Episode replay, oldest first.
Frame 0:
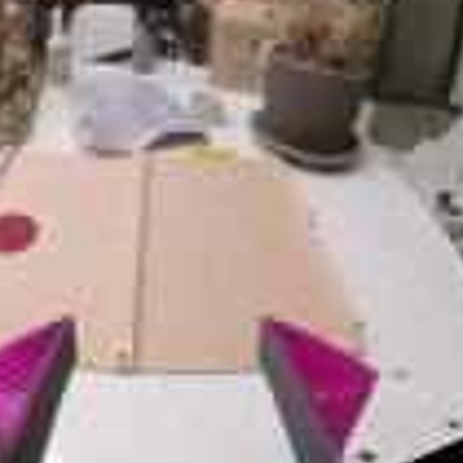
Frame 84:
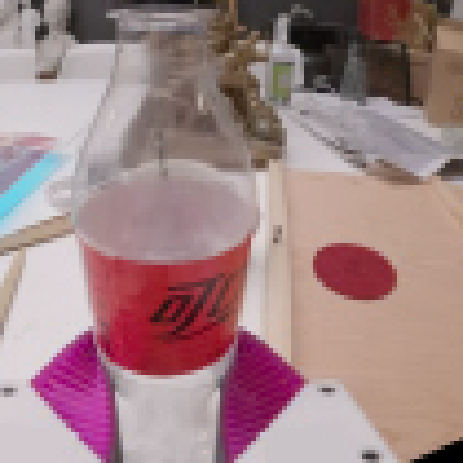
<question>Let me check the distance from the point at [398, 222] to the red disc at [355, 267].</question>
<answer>0.13 m</answer>
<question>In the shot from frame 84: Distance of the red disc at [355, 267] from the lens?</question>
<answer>0.38 m</answer>
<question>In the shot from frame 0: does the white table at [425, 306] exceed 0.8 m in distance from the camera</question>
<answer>no</answer>
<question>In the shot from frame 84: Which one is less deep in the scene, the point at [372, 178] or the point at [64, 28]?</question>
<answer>the point at [372, 178]</answer>
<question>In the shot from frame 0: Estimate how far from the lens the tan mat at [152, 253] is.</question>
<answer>0.53 m</answer>
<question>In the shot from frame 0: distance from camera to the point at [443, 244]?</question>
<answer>0.65 m</answer>
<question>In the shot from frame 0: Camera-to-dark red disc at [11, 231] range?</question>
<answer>0.51 m</answer>
